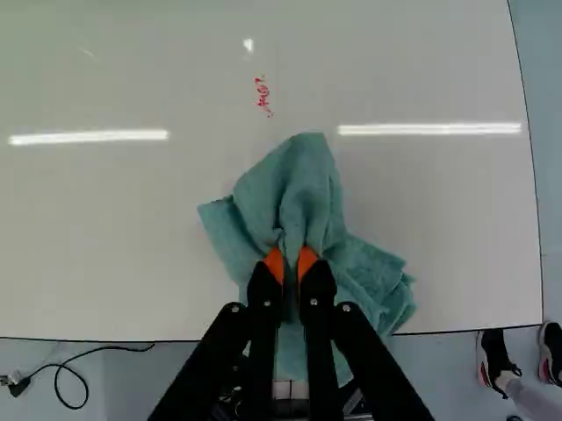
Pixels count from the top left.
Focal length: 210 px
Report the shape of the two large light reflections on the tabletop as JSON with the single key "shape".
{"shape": "long thin bar"}
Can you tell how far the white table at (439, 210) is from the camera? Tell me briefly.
Depth: 20.9 cm.
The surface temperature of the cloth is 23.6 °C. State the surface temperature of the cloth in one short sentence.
The cloth's surface temperature is 23.6 °C.
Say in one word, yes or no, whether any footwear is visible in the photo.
Yes
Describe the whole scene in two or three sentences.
A black gripper with orange tips is holding a crumpled teal cloth over a glossy white table. There is a small red scribble on the tabletop, and two bright strips of light are reflected in it. A black cable lies on the floor at the lower left, and someone's shoes are visible at the lower right.
